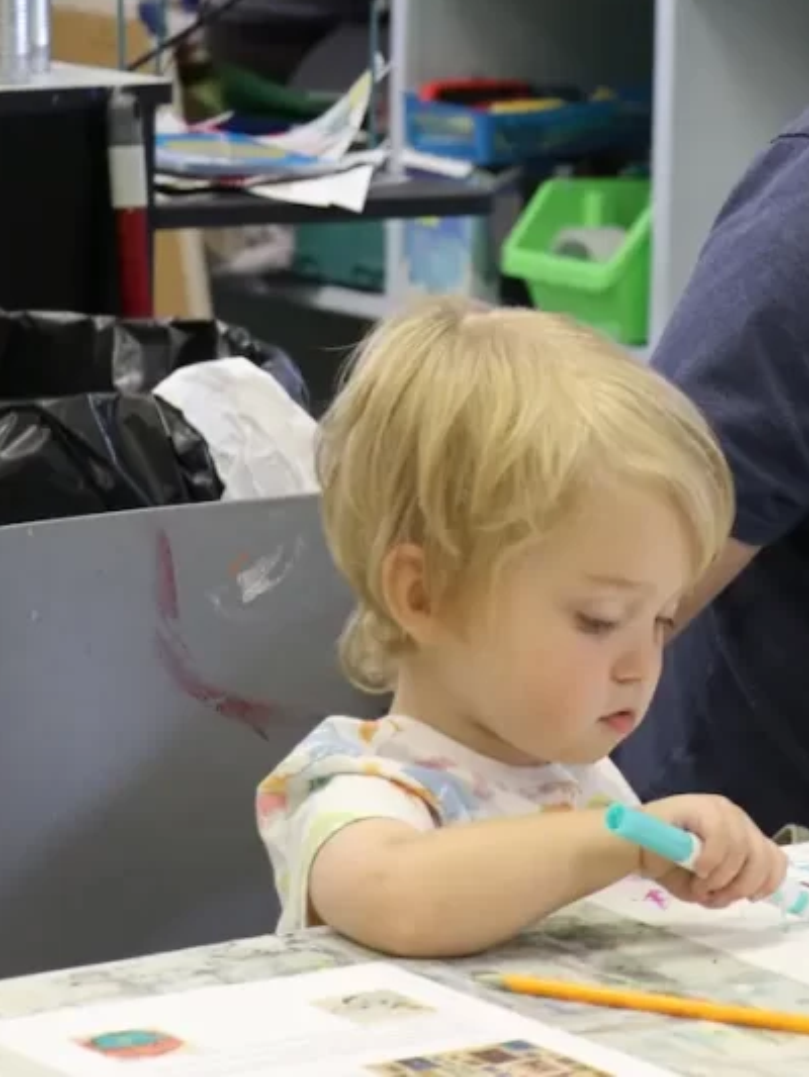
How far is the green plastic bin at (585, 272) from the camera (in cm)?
473.7
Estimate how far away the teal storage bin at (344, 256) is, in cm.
524.2
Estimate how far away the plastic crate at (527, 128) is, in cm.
489.4
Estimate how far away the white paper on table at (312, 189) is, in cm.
347.4
